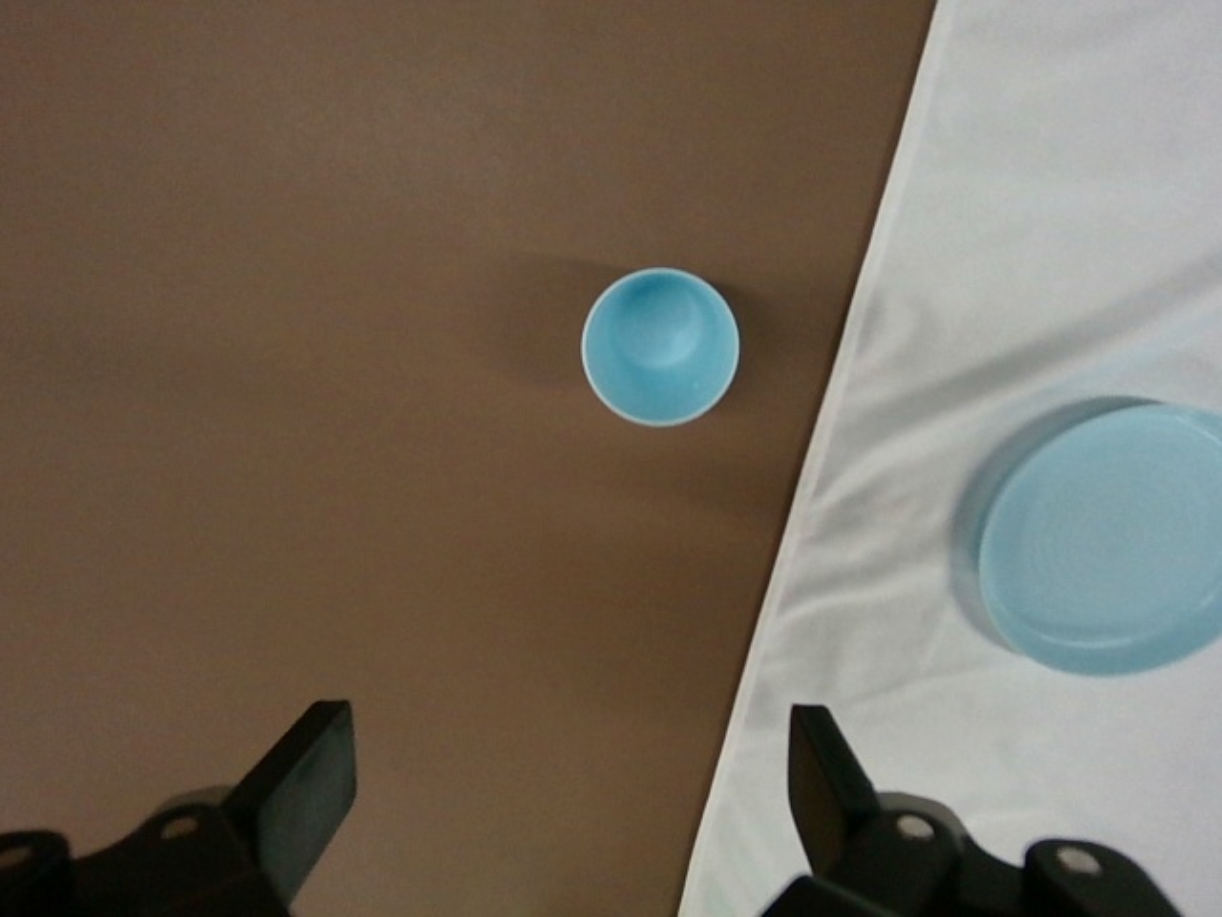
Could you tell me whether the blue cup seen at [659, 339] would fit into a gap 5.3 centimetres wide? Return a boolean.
False
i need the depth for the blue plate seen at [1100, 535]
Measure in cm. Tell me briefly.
Its depth is about 46.9 centimetres.
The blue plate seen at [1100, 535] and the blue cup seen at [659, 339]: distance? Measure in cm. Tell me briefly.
Around 31.2 centimetres, point to point.
